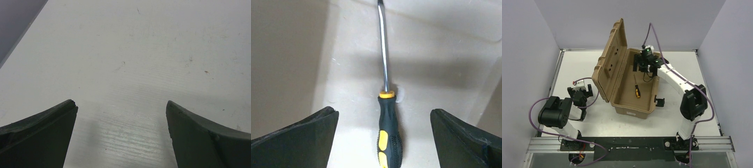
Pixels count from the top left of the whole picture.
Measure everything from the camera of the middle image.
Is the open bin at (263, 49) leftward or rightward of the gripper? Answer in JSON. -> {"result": "left"}
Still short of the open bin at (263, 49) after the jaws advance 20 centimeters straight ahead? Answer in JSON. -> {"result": false}
